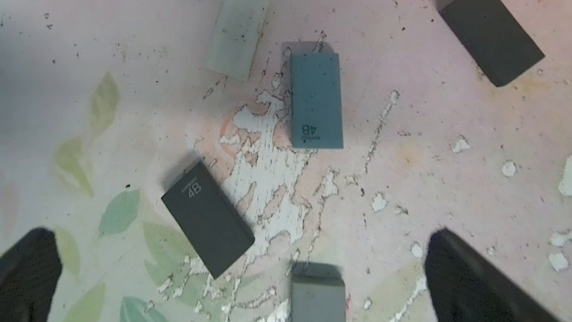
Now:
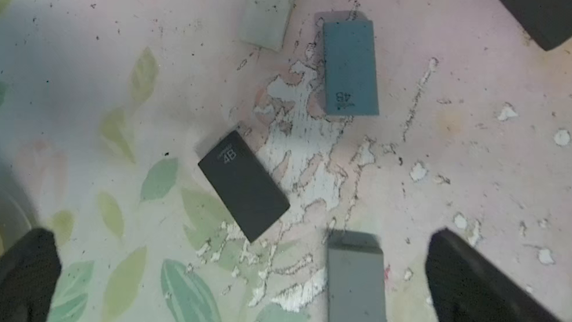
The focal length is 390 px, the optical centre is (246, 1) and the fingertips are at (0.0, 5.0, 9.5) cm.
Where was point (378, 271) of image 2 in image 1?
[340, 302]
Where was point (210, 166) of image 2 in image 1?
[174, 200]
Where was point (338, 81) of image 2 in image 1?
[304, 113]
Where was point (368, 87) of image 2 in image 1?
[333, 120]
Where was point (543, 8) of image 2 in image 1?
[497, 48]
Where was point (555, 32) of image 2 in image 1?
[506, 70]
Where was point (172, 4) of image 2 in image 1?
[136, 28]
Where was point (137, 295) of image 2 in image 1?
out of view
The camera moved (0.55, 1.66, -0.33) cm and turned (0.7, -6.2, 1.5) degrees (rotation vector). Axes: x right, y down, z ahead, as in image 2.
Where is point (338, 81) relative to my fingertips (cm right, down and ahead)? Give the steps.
Match in image 1: (304, 113)
Lens distortion: small, but non-square pixels can throw off triangulation
Depth by eye: about 19.2 cm
Right of the camera: about 4.6 cm
Down from the camera: about 3.7 cm
From the fingertips = (right, down, depth) - fingertips = (4.6, 3.7, 19.2) - (0.0, 5.0, 9.5) = (4.6, -1.3, 9.7) cm
Would closing now pinch that exact spot? no
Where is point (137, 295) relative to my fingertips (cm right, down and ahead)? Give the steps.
Match in image 1: out of view, so can't triangulate
Depth by eye: about 20.1 cm
Right of the camera: about -5.6 cm
Down from the camera: about 14.1 cm
From the fingertips = (right, down, depth) - fingertips = (-5.6, 14.1, 20.1) - (0.0, 5.0, 9.5) = (-5.6, 9.1, 10.6) cm
Would closing now pinch that exact spot? no
